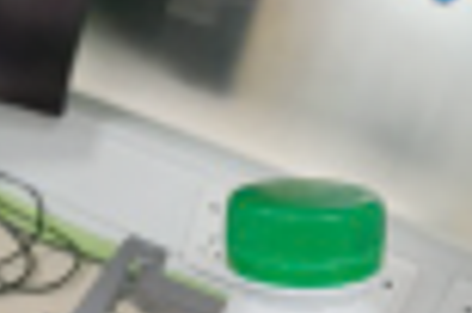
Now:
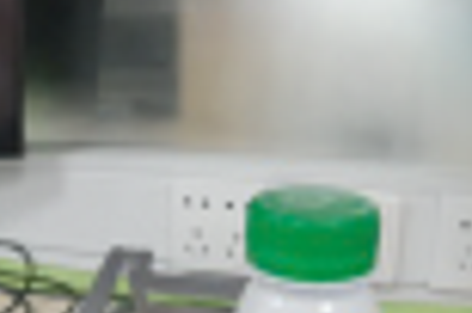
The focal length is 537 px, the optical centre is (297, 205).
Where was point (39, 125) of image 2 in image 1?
[84, 77]
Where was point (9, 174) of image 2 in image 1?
[43, 123]
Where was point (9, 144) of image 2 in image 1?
[53, 94]
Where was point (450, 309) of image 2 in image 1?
out of view
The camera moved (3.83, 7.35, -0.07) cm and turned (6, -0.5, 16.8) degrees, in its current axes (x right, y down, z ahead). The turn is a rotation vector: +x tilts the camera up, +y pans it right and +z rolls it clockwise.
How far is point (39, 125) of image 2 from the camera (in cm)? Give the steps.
In image 1: (84, 77)
Lens distortion: too large to triangulate
Depth by eye ≈ 51.4 cm
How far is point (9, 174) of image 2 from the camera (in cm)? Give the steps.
In image 1: (43, 123)
Lens distortion: too large to triangulate
Depth by eye ≈ 48.6 cm
